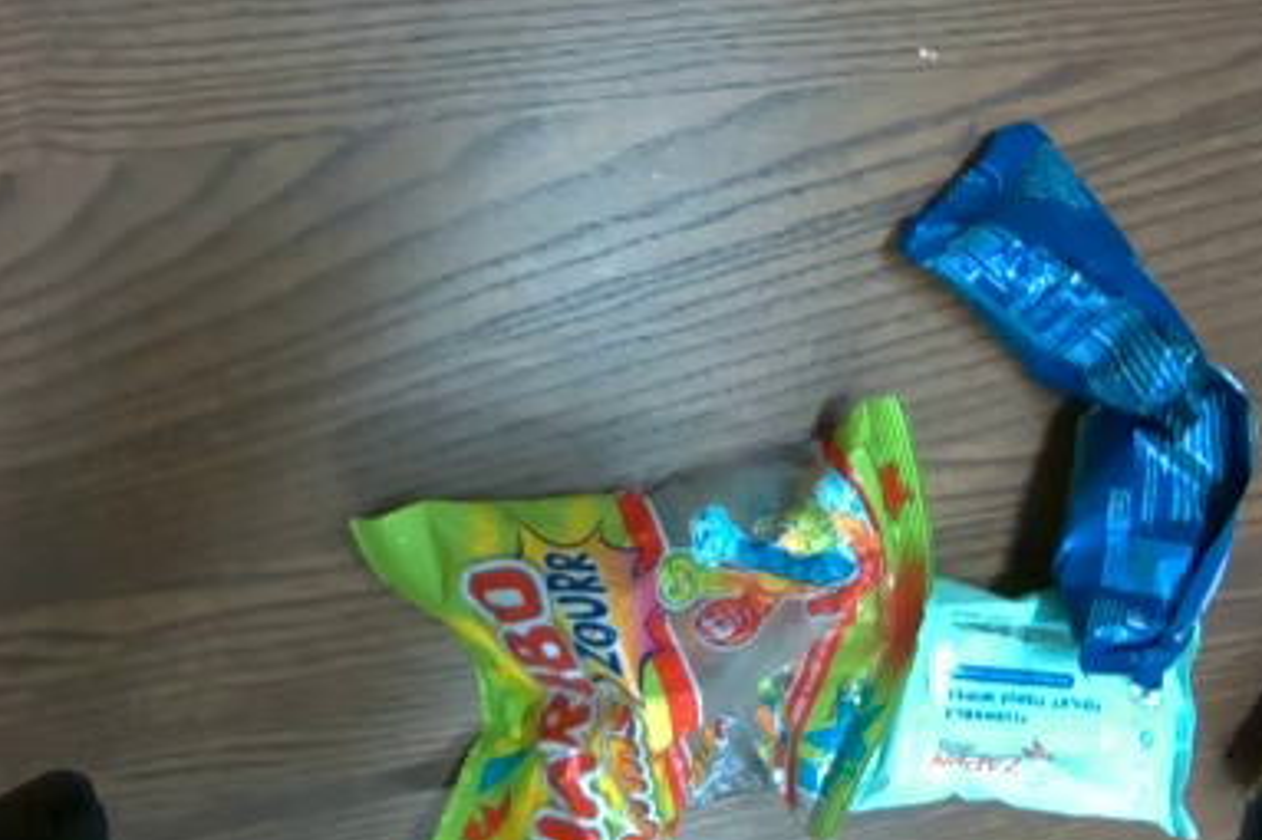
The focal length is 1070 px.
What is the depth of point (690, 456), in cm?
34.2
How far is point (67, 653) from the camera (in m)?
0.31
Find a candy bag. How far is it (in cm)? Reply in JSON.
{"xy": [1029, 732], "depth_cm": 33.9}
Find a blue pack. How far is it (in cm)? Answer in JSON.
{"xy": [1016, 235], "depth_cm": 32.2}
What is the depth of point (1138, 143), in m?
0.36
